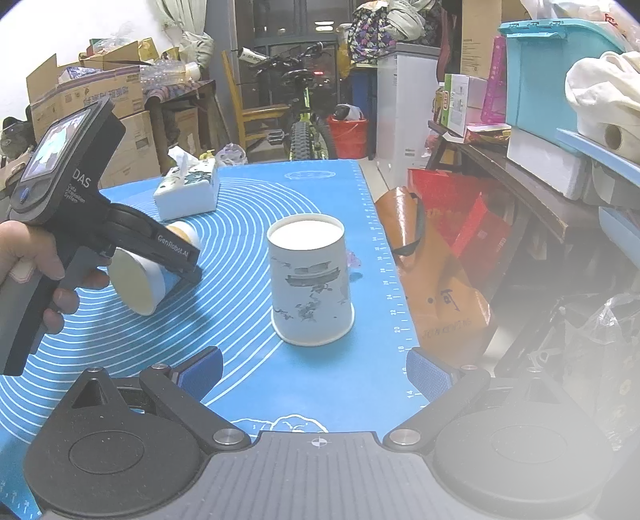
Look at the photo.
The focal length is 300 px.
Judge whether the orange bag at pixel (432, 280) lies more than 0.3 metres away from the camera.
yes
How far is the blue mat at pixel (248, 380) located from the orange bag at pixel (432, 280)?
approx. 0.510 metres
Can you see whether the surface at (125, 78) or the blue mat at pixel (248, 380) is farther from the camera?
the surface at (125, 78)
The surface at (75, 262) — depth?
approx. 0.174 metres
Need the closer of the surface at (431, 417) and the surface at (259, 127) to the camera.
the surface at (431, 417)
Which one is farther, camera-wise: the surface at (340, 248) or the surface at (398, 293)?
the surface at (398, 293)
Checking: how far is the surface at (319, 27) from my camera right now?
approx. 2.223 metres
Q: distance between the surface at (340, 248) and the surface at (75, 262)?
approx. 0.204 metres
